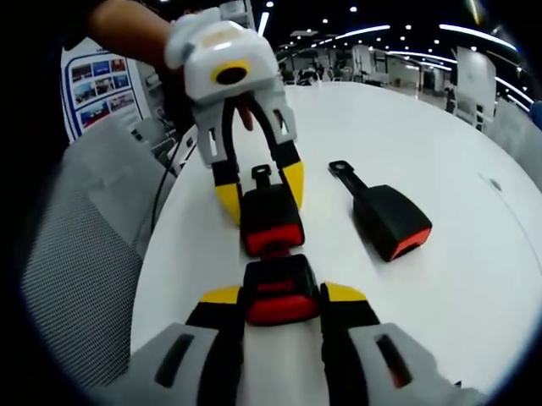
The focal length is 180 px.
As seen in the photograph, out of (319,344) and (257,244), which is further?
(257,244)

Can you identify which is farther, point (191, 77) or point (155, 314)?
point (155, 314)

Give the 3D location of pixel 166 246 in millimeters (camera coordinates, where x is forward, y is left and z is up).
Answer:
(177, 129, -45)

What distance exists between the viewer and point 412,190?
178 millimetres

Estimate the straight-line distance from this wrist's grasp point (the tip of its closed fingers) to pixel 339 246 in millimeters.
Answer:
61

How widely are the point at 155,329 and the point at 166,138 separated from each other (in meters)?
2.02

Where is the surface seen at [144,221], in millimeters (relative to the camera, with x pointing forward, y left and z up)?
(216, 201, -20)

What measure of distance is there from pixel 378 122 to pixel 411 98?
752mm

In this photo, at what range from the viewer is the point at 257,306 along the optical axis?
10.0cm

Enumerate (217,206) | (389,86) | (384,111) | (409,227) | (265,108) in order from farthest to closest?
(389,86)
(384,111)
(217,206)
(265,108)
(409,227)

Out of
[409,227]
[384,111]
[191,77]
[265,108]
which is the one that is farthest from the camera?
[384,111]

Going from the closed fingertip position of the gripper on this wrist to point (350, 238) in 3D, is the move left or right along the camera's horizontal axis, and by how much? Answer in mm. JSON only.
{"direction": "right", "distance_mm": 61}

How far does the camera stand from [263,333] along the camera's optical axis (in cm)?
10.3

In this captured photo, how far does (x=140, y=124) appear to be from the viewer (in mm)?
1312

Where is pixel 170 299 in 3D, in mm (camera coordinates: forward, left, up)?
(128, 99, -85)

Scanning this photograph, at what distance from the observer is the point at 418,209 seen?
120 millimetres

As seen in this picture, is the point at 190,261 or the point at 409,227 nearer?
the point at 409,227

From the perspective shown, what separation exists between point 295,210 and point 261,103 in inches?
4.11

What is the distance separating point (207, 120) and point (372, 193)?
0.554 feet

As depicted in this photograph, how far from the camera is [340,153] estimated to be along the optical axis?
262mm

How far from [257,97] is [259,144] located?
0.623 ft

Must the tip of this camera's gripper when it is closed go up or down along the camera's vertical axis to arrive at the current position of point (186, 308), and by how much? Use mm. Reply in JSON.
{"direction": "down", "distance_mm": 25}

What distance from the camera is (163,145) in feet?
4.44

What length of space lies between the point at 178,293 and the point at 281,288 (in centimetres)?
10.2

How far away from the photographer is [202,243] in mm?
173

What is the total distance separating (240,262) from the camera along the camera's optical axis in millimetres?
151

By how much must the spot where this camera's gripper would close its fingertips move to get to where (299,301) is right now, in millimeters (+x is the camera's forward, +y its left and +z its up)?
(-27, -9, 4)
